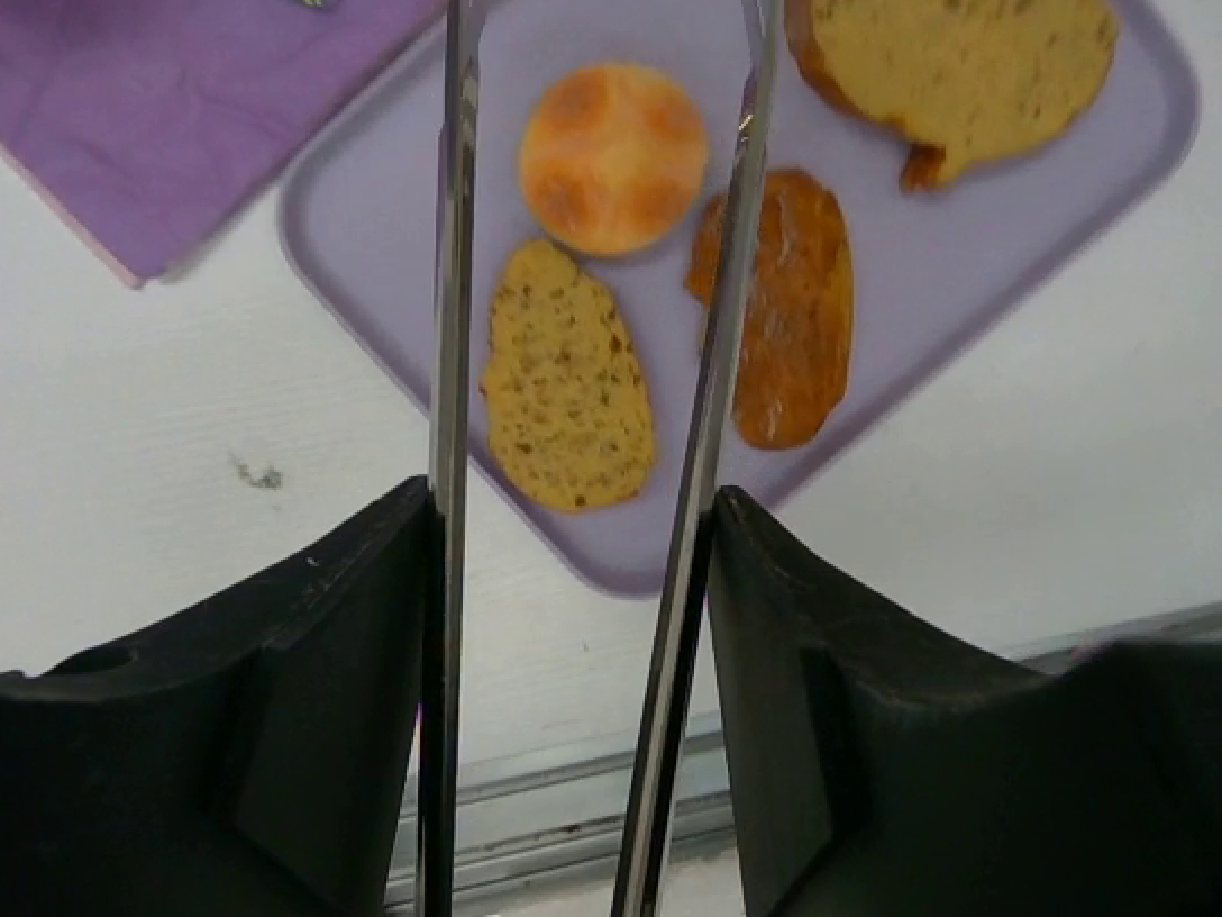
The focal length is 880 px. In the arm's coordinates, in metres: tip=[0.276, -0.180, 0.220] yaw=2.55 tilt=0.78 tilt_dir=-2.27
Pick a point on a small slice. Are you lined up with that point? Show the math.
Small slice: at (564, 383)
Where the gripper would land if lowered vertically: (541, 393)
Gap right in the image ~ 0.009 m
Gap up in the image ~ 0.003 m
Image right, in the arm's axes = (cos(yaw), sin(yaw)) = (cos(2.55), sin(2.55)) = (-0.830, 0.558)
Image up, in the arm's axes = (-sin(yaw), cos(yaw)) = (-0.558, -0.830)
Move = gap right * image right + gap up * image up = 0.009 * (-0.830, 0.558) + 0.003 * (-0.558, -0.830) = (-0.009, 0.003) m
New position = tip + move = (0.276, -0.180) + (-0.009, 0.003) = (0.267, -0.177) m
Distance to move = sqrt((-0.009)**2 + 0.003**2) = 0.009 m
Lined up (within 0.02 m)? 0.009 < 0.02, so yes
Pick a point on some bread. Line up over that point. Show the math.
Bread: at (614, 156)
Where the gripper would land if lowered vertically: (541, 393)
Gap right in the image ~ 0.023 m
Gap up in the image ~ 0.082 m
Image right, in the arm's axes = (cos(yaw), sin(yaw)) = (cos(2.55), sin(2.55)) = (-0.830, 0.558)
Image up, in the arm's axes = (-sin(yaw), cos(yaw)) = (-0.558, -0.830)
Move = gap right * image right + gap up * image up = 0.023 * (-0.830, 0.558) + 0.082 * (-0.558, -0.830) = (-0.065, -0.055) m
New position = tip + move = (0.276, -0.180) + (-0.065, -0.055) = (0.211, -0.235) m
Distance to move = sqrt((-0.065)**2 + (-0.055)**2) = 0.085 m
Lined up before moving (within 0.02 m)? 0.085 >= 0.02, so no
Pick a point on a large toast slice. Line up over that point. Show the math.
Large toast slice: at (951, 14)
Where the gripper would land if lowered vertically: (541, 393)
Gap right in the image ~ 0.145 m
Gap up in the image ~ 0.134 m
Image right, in the arm's axes = (cos(yaw), sin(yaw)) = (cos(2.55), sin(2.55)) = (-0.830, 0.558)
Image up, in the arm's axes = (-sin(yaw), cos(yaw)) = (-0.558, -0.830)
Move = gap right * image right + gap up * image up = 0.145 * (-0.830, 0.558) + 0.134 * (-0.558, -0.830) = (-0.195, -0.030) m
New position = tip + move = (0.276, -0.180) + (-0.195, -0.030) = (0.081, -0.210) m
Distance to move = sqrt((-0.195)**2 + (-0.030)**2) = 0.197 m
Lined up before moving (within 0.02 m)? 0.197 >= 0.02, so no
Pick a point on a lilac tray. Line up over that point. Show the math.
Lilac tray: at (378, 205)
Where the gripper would land if lowered vertically: (541, 393)
Gap right in the image ~ -0.061 m
Gap up in the image ~ 0.069 m
Image right, in the arm's axes = (cos(yaw), sin(yaw)) = (cos(2.55), sin(2.55)) = (-0.830, 0.558)
Image up, in the arm's axes = (-sin(yaw), cos(yaw)) = (-0.558, -0.830)
Move = gap right * image right + gap up * image up = -0.061 * (-0.830, 0.558) + 0.069 * (-0.558, -0.830) = (0.012, -0.091) m
New position = tip + move = (0.276, -0.180) + (0.012, -0.091) = (0.288, -0.271) m
Distance to move = sqrt(0.012**2 + (-0.091)**2) = 0.092 m
Lined up before moving (within 0.02 m)? 0.092 >= 0.02, so no
